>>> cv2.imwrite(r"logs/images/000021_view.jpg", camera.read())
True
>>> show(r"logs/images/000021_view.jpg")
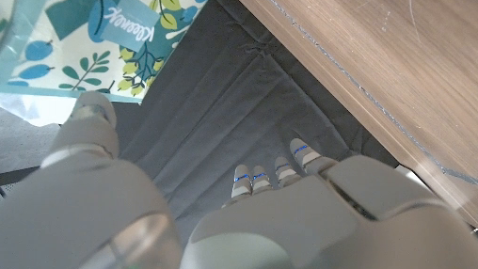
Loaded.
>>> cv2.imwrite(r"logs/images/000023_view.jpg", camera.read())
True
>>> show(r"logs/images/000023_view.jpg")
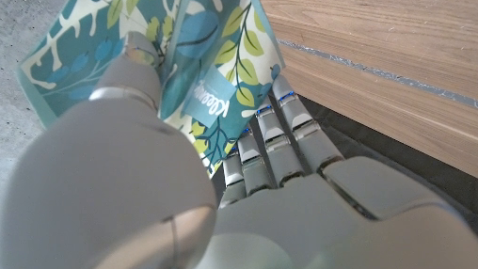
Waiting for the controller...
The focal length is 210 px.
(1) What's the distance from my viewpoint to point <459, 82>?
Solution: 275mm
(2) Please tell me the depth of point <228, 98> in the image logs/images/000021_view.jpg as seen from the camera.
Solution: 719mm
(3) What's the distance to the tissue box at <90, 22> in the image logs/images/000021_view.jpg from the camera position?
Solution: 135mm
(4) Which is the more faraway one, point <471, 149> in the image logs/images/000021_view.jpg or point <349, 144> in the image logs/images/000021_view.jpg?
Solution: point <349, 144> in the image logs/images/000021_view.jpg
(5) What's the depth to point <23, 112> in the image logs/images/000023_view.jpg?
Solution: 913mm
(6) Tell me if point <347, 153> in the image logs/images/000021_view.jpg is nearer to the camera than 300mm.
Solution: no
